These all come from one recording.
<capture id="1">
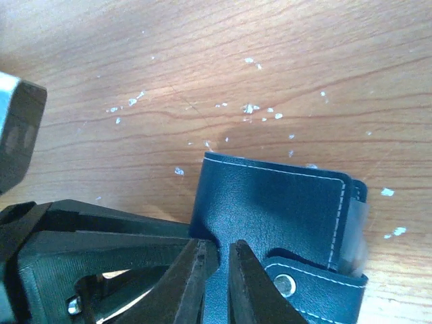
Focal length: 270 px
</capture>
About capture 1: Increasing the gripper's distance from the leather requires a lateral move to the left.
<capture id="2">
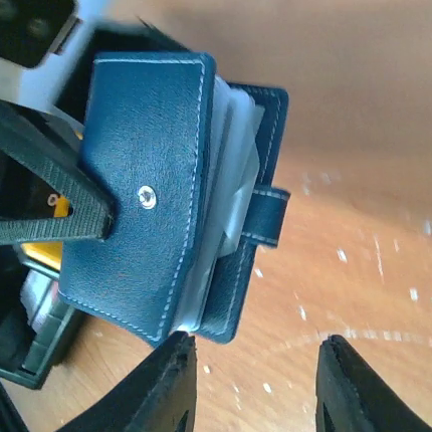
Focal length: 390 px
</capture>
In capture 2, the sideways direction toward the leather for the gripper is left.
